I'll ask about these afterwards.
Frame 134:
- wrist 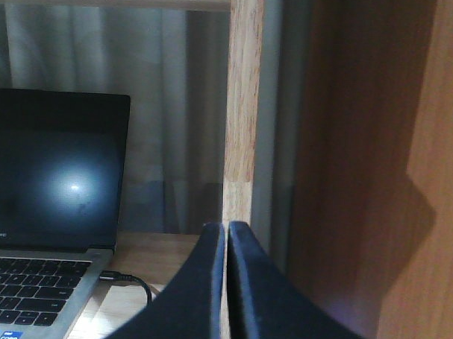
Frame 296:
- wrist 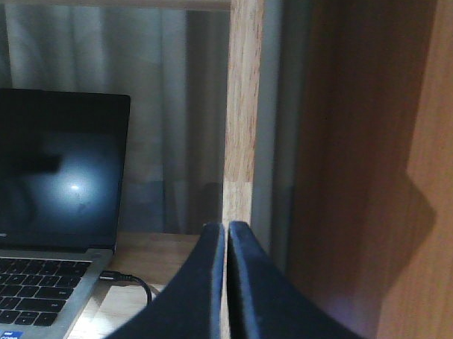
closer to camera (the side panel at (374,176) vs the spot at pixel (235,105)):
The spot at pixel (235,105)
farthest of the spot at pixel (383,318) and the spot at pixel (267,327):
The spot at pixel (383,318)
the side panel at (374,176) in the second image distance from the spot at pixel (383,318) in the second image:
14.0 cm
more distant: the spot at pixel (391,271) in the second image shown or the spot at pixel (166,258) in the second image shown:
The spot at pixel (166,258) in the second image shown
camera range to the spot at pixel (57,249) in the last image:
48.7 cm
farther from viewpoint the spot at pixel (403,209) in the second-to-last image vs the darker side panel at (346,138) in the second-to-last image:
The darker side panel at (346,138) in the second-to-last image
